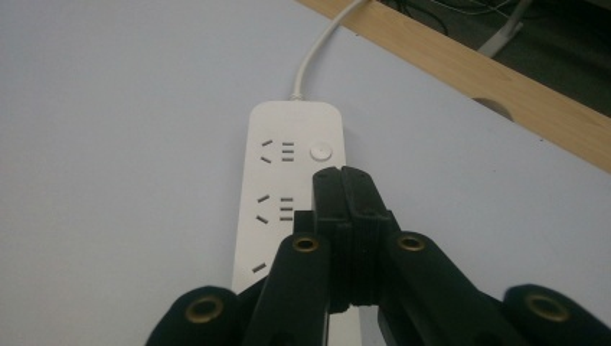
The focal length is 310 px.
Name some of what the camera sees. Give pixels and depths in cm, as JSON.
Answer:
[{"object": "sockets", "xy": [278, 208], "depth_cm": 18.8}, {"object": "round button", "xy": [322, 152], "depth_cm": 21.0}]

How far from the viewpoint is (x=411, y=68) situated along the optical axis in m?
0.305

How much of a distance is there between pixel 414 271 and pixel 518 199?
0.225 metres

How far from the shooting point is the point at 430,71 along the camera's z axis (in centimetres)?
33.0

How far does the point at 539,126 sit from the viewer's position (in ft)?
0.988

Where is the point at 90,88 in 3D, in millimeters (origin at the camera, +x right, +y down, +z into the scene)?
(-188, -73, 271)

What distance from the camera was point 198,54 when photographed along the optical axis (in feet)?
0.983

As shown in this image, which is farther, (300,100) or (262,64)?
(262,64)

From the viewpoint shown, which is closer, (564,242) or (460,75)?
(564,242)

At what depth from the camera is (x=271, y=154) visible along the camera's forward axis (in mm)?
208

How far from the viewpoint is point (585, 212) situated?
236mm

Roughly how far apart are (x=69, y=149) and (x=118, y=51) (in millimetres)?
114

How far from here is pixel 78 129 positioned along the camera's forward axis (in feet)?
0.817

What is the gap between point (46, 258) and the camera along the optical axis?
0.197m

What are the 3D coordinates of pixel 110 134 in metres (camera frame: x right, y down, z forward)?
(-0.155, -0.030, 0.247)

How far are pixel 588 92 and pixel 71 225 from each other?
5.734 ft

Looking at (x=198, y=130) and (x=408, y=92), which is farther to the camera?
(x=408, y=92)

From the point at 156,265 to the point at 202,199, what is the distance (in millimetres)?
52
